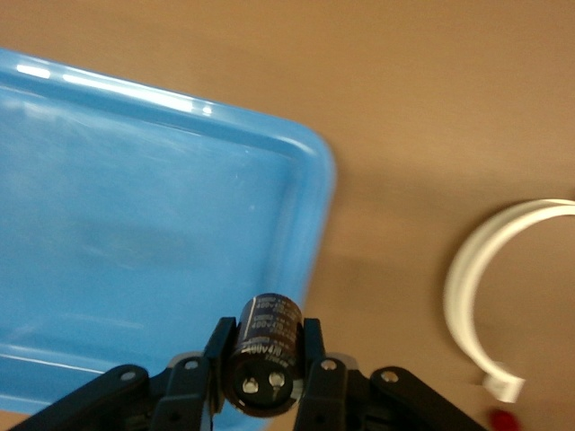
**What's the z-distance of the capacitor at (264,355) from the camera, in metres? A rough figure will do.**
Approximately 0.12 m.

**What's the z-distance of point (280,275) from the camera, in metres? A rough figure will do.**
Approximately 0.28 m.

**What's the z-distance of point (184,383) from the camera, in metres? A rough figure will do.**
Approximately 0.10 m.

**What's the z-distance of point (255,101) from the camera, in metres? A rough figure will do.**
Approximately 0.26 m.

**What's the z-distance of point (366,23) from the camera, in metres? A rough figure will do.**
Approximately 0.25 m.

**What's the z-distance of point (331,239) from the camera, in metres? A rough figure will do.**
Approximately 0.28 m.

**Is the separation between point (533,274) and the camera under 0.5 m? Yes or no?**
Yes.

